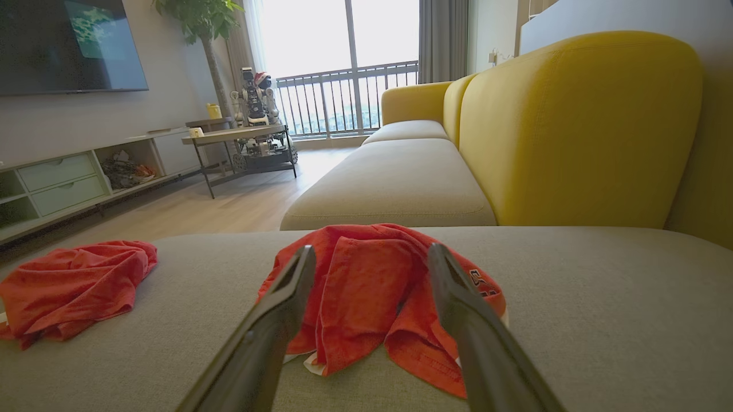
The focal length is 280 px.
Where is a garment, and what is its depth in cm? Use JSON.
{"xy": [370, 309], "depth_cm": 25.5}
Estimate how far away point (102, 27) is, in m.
2.118
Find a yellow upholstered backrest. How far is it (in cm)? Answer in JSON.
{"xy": [579, 113], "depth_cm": 51.4}
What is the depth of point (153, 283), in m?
0.410
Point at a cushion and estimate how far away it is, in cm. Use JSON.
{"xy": [403, 183], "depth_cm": 80.9}
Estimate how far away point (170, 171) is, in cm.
244.3
